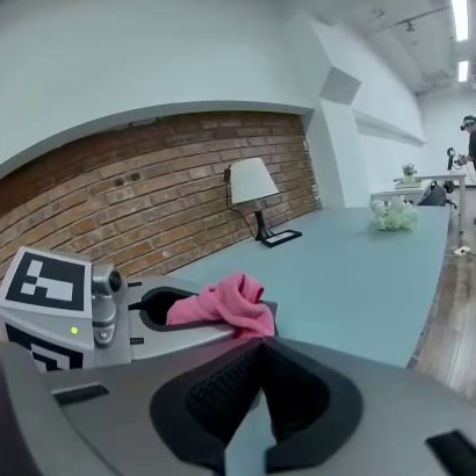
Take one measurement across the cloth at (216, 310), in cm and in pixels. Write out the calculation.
Physical size ≈ 9.3 cm
Edges: (166, 318), (263, 303)
Size in the image = √((263 - 166)² + (318 - 303)²) = 98 px
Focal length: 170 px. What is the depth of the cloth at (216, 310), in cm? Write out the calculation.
Distance from the camera = focal length × physical size / size in the image = 170 × 9.3 / 98 = 16.1 cm
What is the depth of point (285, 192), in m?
1.024
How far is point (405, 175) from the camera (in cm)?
118.3
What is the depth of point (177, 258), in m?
0.722
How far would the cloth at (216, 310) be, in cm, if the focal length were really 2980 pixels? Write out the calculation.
Distance from the camera = focal length × physical size / size in the image = 2980 × 9.3 / 98 = 282.8 cm
